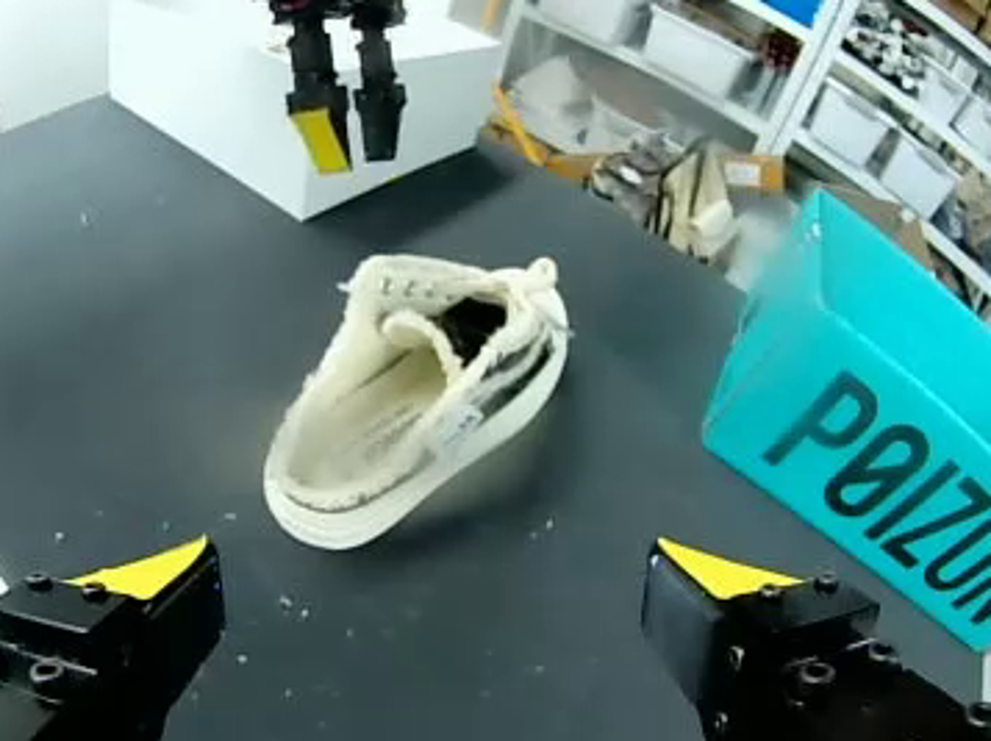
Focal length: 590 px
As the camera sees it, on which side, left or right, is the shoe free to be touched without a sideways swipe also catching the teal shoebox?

left

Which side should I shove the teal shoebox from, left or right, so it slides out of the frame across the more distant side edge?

right

